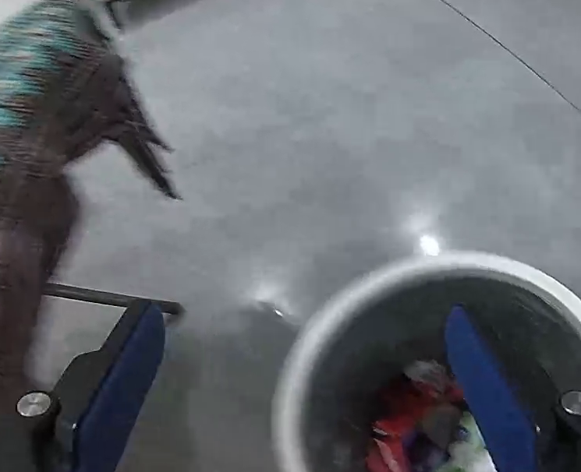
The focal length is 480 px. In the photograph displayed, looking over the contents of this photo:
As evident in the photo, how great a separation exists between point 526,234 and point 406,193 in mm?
203

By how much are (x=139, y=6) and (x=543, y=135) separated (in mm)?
1416

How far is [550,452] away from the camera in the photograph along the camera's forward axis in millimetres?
67

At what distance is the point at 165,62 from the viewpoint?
3.991 feet

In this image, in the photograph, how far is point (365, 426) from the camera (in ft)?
1.405

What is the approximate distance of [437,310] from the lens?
404 mm

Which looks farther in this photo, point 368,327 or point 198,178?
point 198,178

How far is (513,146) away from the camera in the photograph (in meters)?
0.741

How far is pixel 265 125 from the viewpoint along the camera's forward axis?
3.088ft

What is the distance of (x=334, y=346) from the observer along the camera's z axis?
0.375m

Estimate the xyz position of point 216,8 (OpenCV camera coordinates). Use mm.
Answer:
(-231, -685, 1331)

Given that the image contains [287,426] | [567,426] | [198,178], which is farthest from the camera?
[198,178]

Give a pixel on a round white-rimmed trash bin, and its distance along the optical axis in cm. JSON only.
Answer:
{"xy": [306, 351], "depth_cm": 35.8}

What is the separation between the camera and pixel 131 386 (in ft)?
0.308

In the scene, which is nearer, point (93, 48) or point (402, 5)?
point (93, 48)

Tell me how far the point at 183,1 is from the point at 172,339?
1.191 m

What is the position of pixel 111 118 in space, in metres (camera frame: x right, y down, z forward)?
(-0.172, -0.109, 0.426)

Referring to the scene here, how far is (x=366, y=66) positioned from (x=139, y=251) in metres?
0.599
